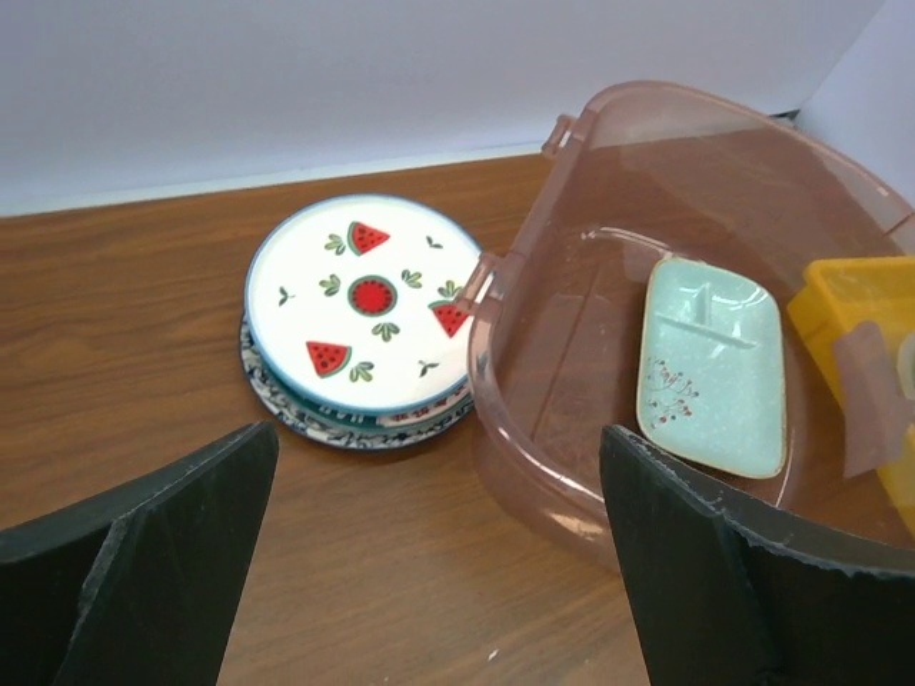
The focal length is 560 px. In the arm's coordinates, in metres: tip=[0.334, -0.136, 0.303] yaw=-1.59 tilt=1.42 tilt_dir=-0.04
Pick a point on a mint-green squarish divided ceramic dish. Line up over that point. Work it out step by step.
Mint-green squarish divided ceramic dish: at (709, 403)
Spot straight below the gripper: (397, 607)
Error right in the picture: about 0.271 m
Error up in the picture: about 0.169 m
Picture right, in the arm's axes = (cos(yaw), sin(yaw)) = (cos(-1.59), sin(-1.59)) = (-0.019, -1.000)
Picture up, in the arm's axes = (-sin(yaw), cos(yaw)) = (1.000, -0.019)
Move = error right * picture right + error up * picture up = 0.271 * (-0.019, -1.000) + 0.169 * (1.000, -0.019) = (0.164, -0.274) m
New position = tip + move = (0.334, -0.136) + (0.164, -0.274) = (0.498, -0.410) m
Distance to move = sqrt(0.164^2 + (-0.274)^2) = 0.319 m
Lined up to begin with (within 0.02 m)? 0.319 >= 0.02, so no
